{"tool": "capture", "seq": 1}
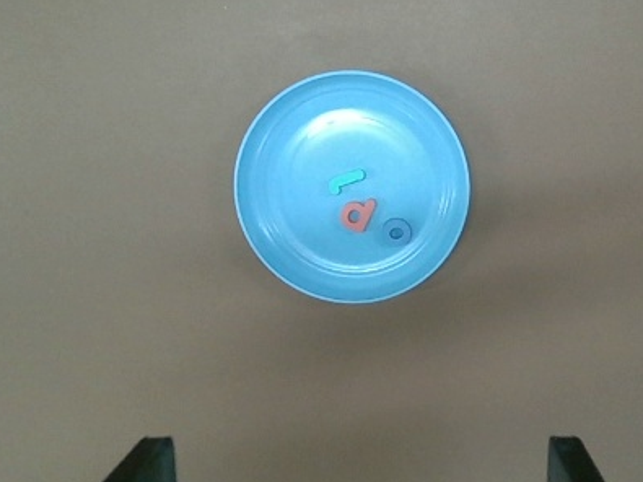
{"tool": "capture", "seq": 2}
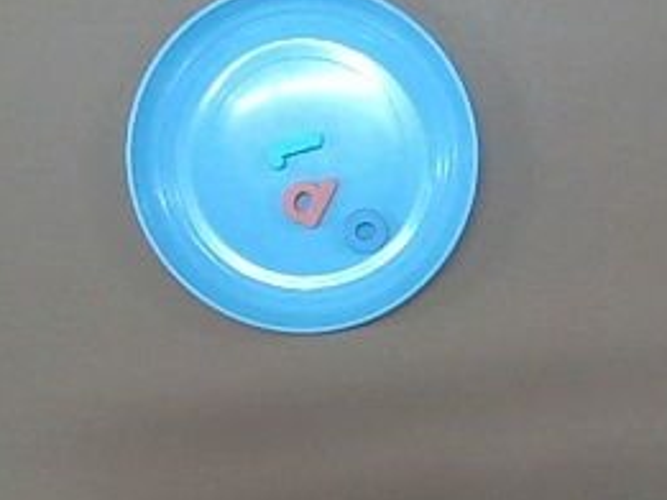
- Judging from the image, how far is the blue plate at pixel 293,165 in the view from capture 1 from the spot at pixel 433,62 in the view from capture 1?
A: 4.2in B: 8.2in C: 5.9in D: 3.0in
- C
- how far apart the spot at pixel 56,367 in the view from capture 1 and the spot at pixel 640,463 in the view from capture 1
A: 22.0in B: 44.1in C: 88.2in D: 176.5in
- A
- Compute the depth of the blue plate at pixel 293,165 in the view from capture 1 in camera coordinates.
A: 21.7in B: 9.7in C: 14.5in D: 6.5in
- A
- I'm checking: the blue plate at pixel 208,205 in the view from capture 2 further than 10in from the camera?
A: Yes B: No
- A
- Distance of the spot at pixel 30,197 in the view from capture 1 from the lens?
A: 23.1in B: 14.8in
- A
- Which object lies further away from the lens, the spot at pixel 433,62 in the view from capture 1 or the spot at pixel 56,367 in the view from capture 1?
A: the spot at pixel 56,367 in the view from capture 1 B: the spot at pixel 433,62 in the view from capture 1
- A
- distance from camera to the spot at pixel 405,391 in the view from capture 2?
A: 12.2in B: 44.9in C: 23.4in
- C
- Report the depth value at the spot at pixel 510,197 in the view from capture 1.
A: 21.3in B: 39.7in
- A
